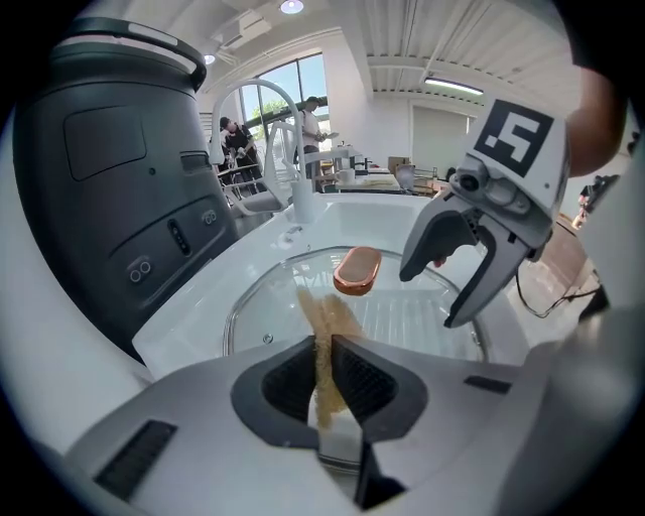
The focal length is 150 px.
### Determine whether the copper knob near x=358, y=269 is located at a distance greater than 0.2 m from the camera. Answer yes or no.
no

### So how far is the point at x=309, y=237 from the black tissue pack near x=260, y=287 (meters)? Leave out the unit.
not in the image

